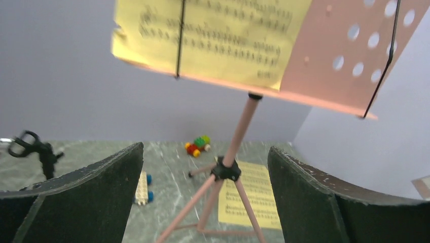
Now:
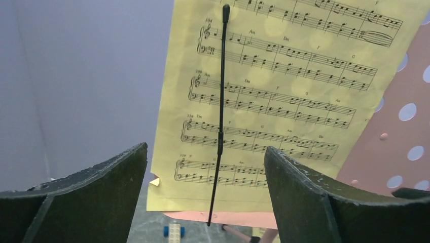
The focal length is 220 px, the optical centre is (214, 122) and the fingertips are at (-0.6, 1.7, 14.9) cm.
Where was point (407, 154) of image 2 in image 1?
[347, 32]
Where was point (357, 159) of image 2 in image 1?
[308, 33]
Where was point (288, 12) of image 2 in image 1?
out of view
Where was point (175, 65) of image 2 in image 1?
out of view
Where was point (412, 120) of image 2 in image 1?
out of view
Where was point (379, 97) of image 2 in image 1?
out of view
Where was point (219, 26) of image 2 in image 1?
out of view
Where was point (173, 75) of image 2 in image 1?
out of view
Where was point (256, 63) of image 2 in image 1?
out of view
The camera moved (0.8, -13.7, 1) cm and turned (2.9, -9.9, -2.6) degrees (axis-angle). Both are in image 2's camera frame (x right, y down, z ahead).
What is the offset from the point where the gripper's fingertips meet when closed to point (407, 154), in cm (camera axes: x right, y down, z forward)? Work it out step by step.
Same point in image 1: (347, 32)
Lens distortion: small
With the camera's turn undone = (347, 32) rotated by (-2.9, 9.9, 2.6) degrees = (406, 41)
Disparity in y = 41 - 154 = -113 px
Pixels from centre = 41 - 122 = -81 px
Depth = (focal length * move down - pixels from centre * move ahead) / disparity = (220 * (-13.7) - (-81) * 1) / (-113) = (-3014 - (-81)) / (-113) = -2933 / (-113) = 26.0 cm
Right of the camera: about 23.2 cm
Down from the camera: about 3.8 cm
From the fingertips = (right, down, depth) - fingertips = (23.2, 3.8, 26.0) - (-0.6, 1.7, 14.9) = (23.8, 2.1, 11.1) cm
Between the fingers? no
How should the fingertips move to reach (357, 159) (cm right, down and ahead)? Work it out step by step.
Same point in image 1: (308, 33)
Lens distortion: small
With the camera's turn undone = (308, 33) rotated by (-2.9, 9.9, 2.6) degrees = (359, 43)
Disparity in y = 43 - 159 = -116 px
Pixels from centre = 43 - 122 = -79 px
Depth = (focal length * move down - pixels from centre * move ahead) / disparity = (220 * (-13.7) - (-79) * 1) / (-116) = (-3014 - (-79)) / (-116) = -2935 / (-116) = 25.3 cm
Right of the camera: about 16.7 cm
Down from the camera: about 4.3 cm
From the fingertips = (right, down, depth) - fingertips = (16.7, 4.3, 25.3) - (-0.6, 1.7, 14.9) = (17.3, 2.6, 10.4) cm
Between the fingers? no
